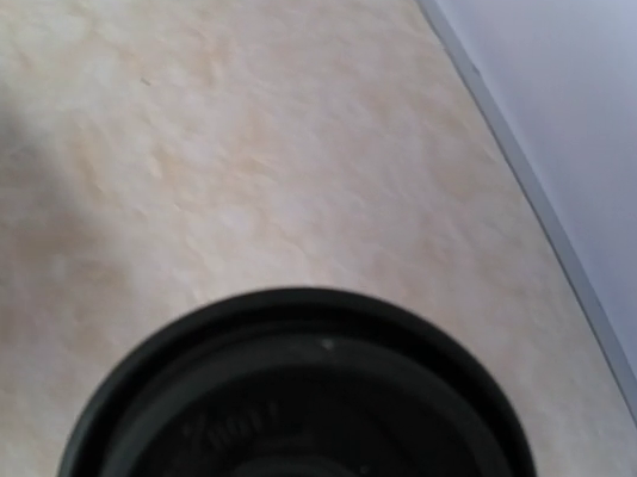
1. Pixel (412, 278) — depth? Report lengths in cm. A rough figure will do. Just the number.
45
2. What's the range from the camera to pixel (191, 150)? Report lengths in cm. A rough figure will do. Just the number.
42
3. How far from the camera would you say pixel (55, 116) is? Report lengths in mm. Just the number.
389
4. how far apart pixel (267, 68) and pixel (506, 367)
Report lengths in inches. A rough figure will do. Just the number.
12
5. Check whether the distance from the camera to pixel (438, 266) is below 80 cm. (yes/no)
yes
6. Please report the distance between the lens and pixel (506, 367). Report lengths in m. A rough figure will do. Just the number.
0.45
